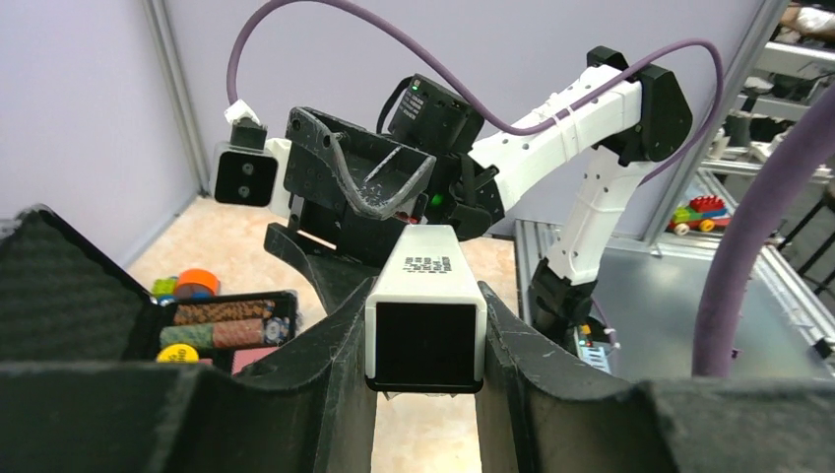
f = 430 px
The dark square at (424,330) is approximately 0.9 in in width.
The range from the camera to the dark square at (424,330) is 4.0 in.
